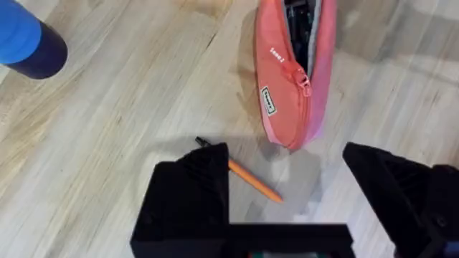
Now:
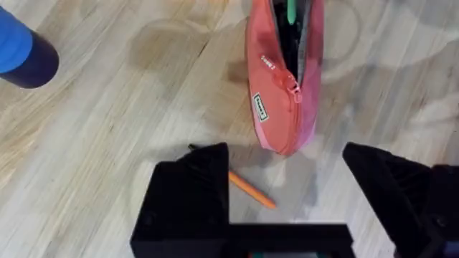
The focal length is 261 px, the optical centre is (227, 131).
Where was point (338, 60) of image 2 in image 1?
[349, 53]
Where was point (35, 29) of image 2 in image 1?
[44, 19]
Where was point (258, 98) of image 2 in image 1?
[266, 91]
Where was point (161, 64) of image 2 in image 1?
[169, 56]
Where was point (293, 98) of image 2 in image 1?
[302, 92]
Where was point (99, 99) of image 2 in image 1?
[107, 91]
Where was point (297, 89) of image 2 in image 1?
[307, 82]
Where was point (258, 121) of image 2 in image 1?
[266, 115]
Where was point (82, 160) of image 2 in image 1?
[91, 151]
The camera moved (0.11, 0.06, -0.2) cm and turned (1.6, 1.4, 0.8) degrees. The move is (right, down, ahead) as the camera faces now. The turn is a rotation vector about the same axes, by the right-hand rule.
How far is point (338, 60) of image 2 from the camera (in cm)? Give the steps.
Match in image 1: (349, 53)
Lens distortion: small
Without the rotation = (349, 53) rotated by (-1.6, -1.4, -0.8) degrees = (339, 60)
Parallax in x = 339 - 338 = 1 px, too small to triangulate
Depth by eye ≈ 40.6 cm
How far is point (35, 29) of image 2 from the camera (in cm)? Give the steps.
Match in image 1: (44, 19)
Lens distortion: small
Without the rotation = (44, 19) rotated by (-1.6, -1.4, -0.8) degrees = (35, 28)
Parallax in y = 28 - 29 = -1 px, too small to triangulate
Depth by eye ≈ 38.7 cm
